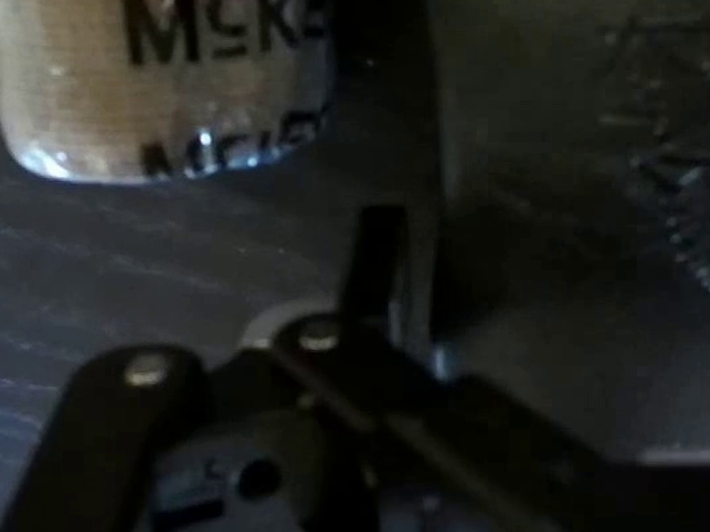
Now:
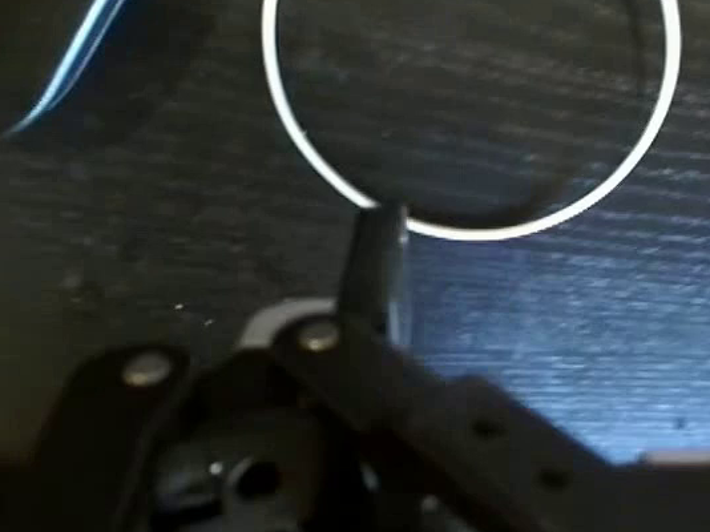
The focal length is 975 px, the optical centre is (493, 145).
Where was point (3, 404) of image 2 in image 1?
out of view
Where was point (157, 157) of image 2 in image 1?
out of view
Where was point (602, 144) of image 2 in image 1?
out of view
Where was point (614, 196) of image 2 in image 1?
out of view
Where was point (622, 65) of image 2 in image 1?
out of view
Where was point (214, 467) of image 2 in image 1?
on the gripper
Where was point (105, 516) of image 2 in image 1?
on the gripper
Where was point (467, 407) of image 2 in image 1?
on the gripper
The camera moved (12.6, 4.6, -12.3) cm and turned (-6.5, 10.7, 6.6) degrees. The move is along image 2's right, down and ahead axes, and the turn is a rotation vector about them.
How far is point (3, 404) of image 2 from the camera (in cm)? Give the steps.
Match in image 1: out of view, so can't triangulate
Estimated depth ≈ 35.9 cm
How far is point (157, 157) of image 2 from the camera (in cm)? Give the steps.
Match in image 1: out of view, so can't triangulate
Estimated depth ≈ 32.8 cm
